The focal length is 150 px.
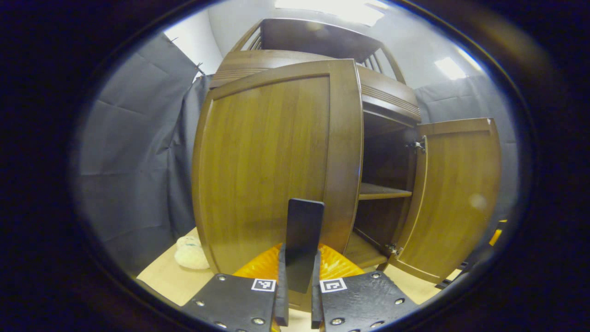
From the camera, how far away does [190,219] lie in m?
0.75
